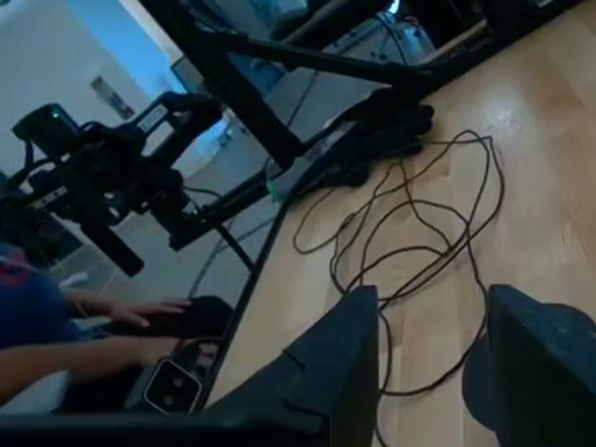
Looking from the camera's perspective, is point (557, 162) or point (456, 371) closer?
point (456, 371)

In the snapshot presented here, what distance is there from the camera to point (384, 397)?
0.32 m

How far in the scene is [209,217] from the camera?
3.033 ft

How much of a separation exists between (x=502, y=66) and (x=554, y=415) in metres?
0.60

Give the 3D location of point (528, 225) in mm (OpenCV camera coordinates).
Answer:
(159, 2, 346)

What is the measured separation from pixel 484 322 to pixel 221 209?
0.65 m

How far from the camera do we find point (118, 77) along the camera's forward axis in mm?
4249

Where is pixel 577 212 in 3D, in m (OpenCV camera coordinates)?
(0.181, -0.007, 0.322)

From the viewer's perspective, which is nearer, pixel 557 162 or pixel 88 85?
pixel 557 162

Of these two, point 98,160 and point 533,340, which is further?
point 98,160

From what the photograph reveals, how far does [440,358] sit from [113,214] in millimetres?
685

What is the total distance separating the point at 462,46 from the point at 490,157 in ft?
1.05

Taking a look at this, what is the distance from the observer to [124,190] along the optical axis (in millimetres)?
871

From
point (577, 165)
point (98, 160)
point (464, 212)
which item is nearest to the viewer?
point (577, 165)

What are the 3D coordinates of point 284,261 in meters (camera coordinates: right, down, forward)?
(-0.011, 0.042, 0.590)

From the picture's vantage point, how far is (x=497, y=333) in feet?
0.31

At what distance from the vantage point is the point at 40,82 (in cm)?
426.6

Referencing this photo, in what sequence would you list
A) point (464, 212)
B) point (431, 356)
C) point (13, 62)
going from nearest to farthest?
point (431, 356) < point (464, 212) < point (13, 62)

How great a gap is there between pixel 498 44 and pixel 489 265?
40.7cm

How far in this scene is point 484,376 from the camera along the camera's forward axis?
0.28m

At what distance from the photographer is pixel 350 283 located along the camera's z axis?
0.45 metres

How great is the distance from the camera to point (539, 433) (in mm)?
75

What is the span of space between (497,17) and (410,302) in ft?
1.41
